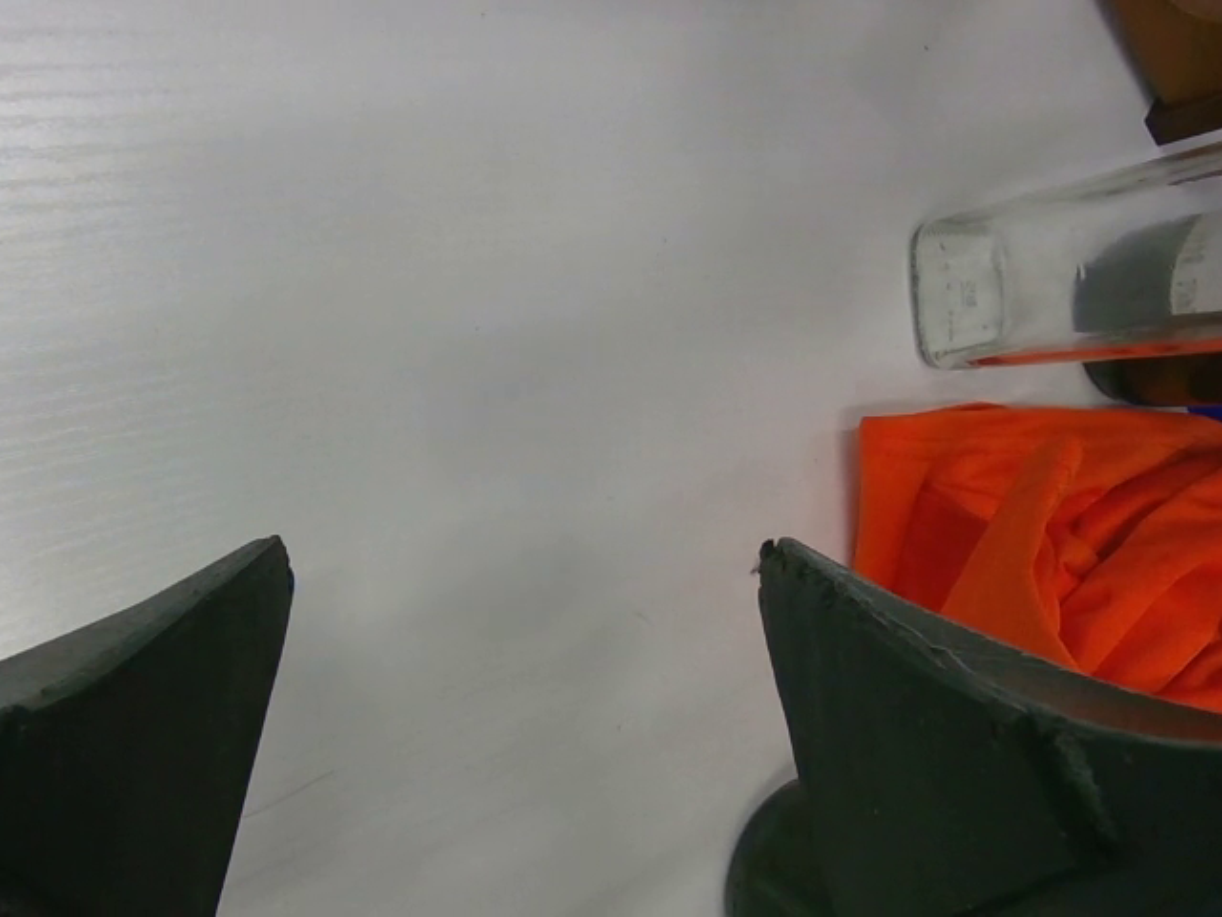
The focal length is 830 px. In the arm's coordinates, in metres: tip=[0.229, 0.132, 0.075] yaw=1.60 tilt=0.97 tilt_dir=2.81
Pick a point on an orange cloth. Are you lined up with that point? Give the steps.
Orange cloth: pixel (1127, 543)
Where the gripper would land, going straight down: (401, 525)
Error right in the picture ≈ 0.258 m
Error up in the picture ≈ -0.013 m
Picture right, in the arm's axes = (cos(yaw), sin(yaw)) = (cos(1.60), sin(1.60)) = (-0.029, 1.000)
Picture up, in the arm's axes = (-sin(yaw), cos(yaw)) = (-1.000, -0.029)
Move = error right · picture right + error up · picture up = 0.258 · (-0.029, 1.000) + (-0.013) · (-1.000, -0.029) = (0.006, 0.258) m
New position = tip + move = (0.229, 0.132) + (0.006, 0.258) = (0.235, 0.390) m
Length of the move = √(0.006² + 0.258²) = 0.258 m
Lined up (within 0.02 m)? 0.258 ≥ 0.02, so no
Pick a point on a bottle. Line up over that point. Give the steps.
Bottle: pixel (1167, 258)
Where the gripper would land, going straight down: (401, 525)
Error right in the picture ≈ 0.284 m
Error up in the picture ≈ 0.093 m
Picture right, in the arm's axes = (cos(yaw), sin(yaw)) = (cos(1.60), sin(1.60)) = (-0.029, 1.000)
Picture up, in the arm's axes = (-sin(yaw), cos(yaw)) = (-1.000, -0.029)
Move = error right · picture right + error up · picture up = 0.284 · (-0.029, 1.000) + 0.093 · (-1.000, -0.029) = (-0.101, 0.281) m
New position = tip + move = (0.229, 0.132) + (-0.101, 0.281) = (0.128, 0.413) m
Length of the move = √((-0.101)² + 0.281²) = 0.299 m
Lined up to begin with (within 0.02 m)? 0.299 ≥ 0.02, so no
